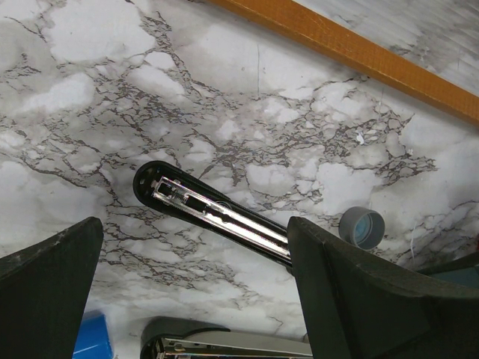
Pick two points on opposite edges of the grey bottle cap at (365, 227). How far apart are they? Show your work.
True size ≈ 3.7 cm
Edges: (341, 217), (383, 236)
Size in the image = sqrt((383 - 341)^2 + (236 - 217)^2) = 46 px
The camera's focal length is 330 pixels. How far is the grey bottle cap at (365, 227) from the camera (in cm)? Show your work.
Depth = focal length * true size / size in the image = 330 * 3.7 / 46 = 26.5 cm
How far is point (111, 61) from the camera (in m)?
0.19
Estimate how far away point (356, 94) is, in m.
0.25
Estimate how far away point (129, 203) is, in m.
0.21
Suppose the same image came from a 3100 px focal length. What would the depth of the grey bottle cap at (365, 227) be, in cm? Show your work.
Depth = focal length * true size / size in the image = 3100 * 3.7 / 46 = 249.3 cm
